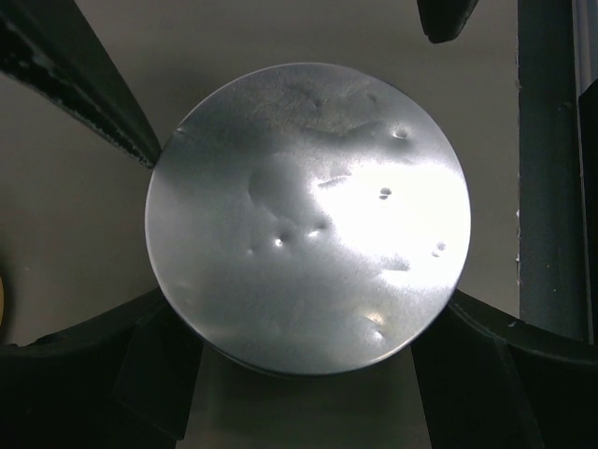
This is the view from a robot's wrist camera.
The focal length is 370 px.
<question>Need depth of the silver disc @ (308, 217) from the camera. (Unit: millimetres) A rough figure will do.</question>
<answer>89 mm</answer>
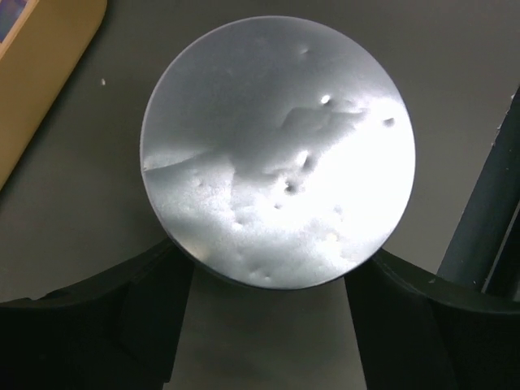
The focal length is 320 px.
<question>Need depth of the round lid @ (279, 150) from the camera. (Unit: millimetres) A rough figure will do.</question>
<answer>89 mm</answer>
